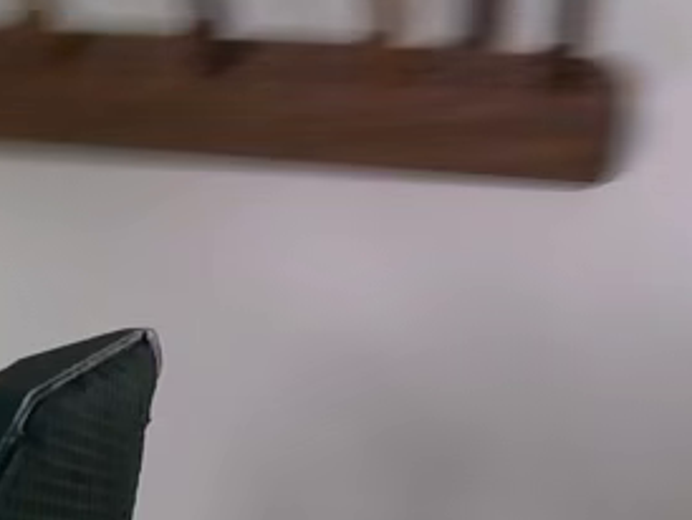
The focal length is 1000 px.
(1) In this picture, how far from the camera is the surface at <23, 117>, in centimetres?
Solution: About 24.3 centimetres.
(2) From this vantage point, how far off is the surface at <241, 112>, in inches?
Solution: About 8.8 inches.
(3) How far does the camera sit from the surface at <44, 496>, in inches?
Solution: About 2.9 inches.
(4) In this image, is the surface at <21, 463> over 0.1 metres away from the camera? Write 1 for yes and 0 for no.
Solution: 0
